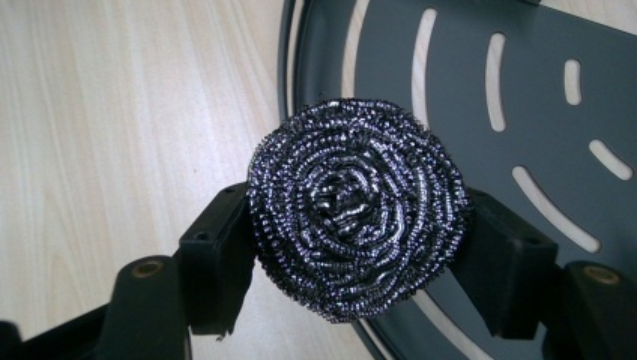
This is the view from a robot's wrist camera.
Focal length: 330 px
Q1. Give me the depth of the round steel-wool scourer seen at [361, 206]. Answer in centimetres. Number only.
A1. 6.6

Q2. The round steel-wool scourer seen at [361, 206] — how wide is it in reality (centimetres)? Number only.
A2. 4.6

